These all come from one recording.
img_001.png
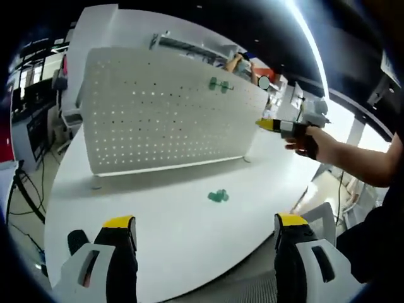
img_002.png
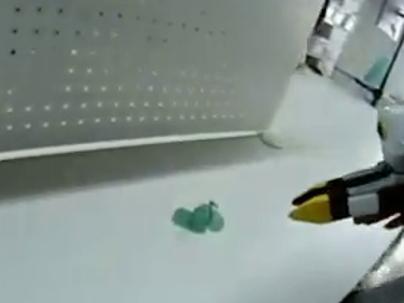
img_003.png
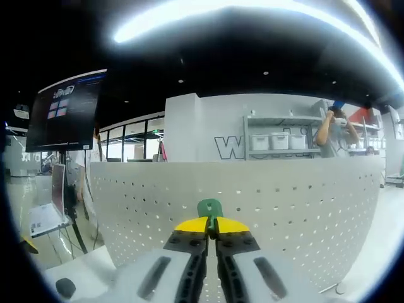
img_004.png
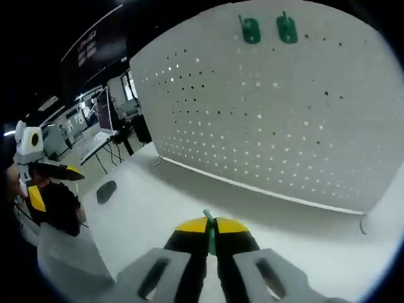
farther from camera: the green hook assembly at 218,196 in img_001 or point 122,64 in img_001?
the green hook assembly at 218,196 in img_001
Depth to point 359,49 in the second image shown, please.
~469.6 centimeters
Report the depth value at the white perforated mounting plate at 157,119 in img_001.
~35.6 centimeters
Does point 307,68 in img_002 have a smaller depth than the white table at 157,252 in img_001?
no
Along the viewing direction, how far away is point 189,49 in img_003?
~159.8 centimeters
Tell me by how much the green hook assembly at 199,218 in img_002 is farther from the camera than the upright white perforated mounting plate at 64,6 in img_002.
~8.7 centimeters
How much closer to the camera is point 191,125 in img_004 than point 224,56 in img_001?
190.9 centimeters
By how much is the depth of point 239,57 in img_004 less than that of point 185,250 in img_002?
19.8 centimeters
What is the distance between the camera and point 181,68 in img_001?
~30.4 centimeters
